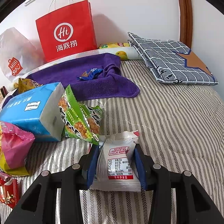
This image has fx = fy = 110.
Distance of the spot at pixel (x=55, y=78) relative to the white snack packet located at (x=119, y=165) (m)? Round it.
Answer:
0.33
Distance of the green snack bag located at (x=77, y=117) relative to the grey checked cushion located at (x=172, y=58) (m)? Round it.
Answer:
0.34
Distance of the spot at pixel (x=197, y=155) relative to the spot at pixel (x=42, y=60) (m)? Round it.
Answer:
0.60
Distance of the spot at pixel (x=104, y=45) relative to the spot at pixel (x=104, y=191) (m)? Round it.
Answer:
0.47
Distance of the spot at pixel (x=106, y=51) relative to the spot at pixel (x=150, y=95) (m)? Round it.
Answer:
0.24
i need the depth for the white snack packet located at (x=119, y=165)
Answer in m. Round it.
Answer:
0.09
